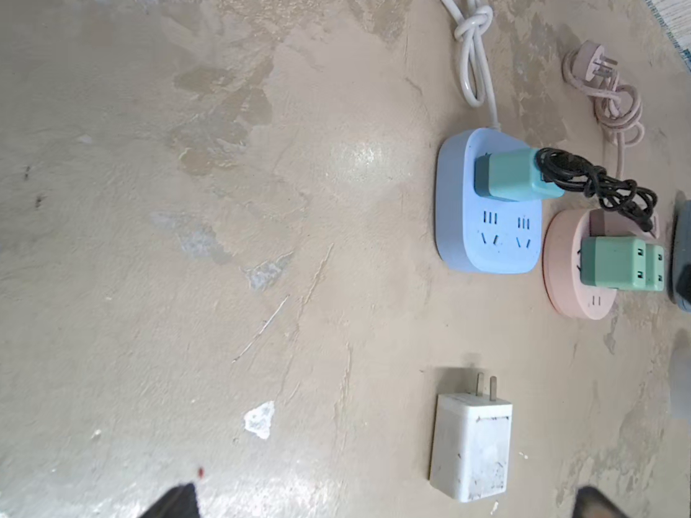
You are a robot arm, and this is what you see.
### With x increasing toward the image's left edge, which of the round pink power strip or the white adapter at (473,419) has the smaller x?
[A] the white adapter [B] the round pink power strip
[B]

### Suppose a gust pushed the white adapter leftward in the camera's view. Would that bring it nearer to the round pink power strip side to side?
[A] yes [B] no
[B]

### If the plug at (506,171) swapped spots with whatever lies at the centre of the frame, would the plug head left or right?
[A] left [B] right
[A]

